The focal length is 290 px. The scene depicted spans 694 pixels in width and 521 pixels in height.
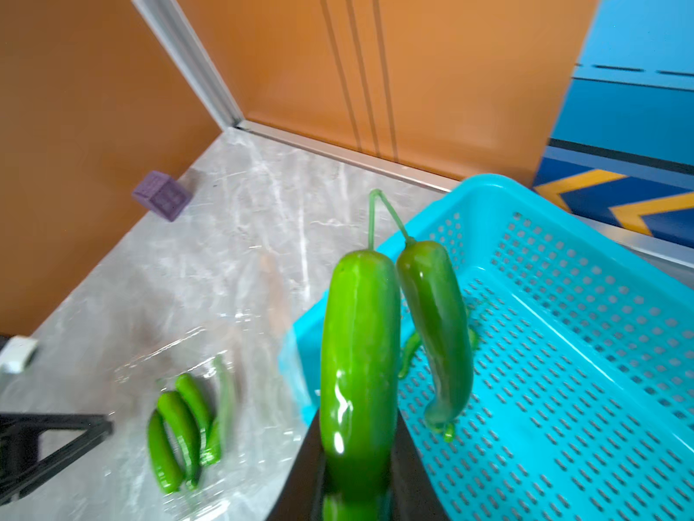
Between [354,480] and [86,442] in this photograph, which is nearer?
[354,480]

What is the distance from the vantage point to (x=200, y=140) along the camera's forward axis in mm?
644

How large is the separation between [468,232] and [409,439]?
26.9cm

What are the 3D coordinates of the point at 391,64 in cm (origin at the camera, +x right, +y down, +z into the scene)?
(5.6, -22.6, 35.5)

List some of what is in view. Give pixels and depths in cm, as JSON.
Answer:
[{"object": "teal basket", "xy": [603, 324], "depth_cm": 24.8}]

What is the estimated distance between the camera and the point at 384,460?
0.237ft

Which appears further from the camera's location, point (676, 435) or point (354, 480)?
point (676, 435)

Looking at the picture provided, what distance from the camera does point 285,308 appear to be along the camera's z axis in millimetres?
395

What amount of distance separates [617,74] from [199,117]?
0.69 meters

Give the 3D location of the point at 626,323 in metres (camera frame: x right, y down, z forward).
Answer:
(0.228, 0.048, 0.230)

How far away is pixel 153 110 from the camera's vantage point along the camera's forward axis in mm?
567

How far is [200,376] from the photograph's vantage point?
1.253 ft

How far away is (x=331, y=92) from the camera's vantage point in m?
0.46

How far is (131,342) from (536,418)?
516 millimetres

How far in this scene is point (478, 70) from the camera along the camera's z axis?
300 mm

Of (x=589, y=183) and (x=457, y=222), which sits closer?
(x=457, y=222)

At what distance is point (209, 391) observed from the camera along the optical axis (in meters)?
0.37

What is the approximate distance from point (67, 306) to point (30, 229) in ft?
0.41
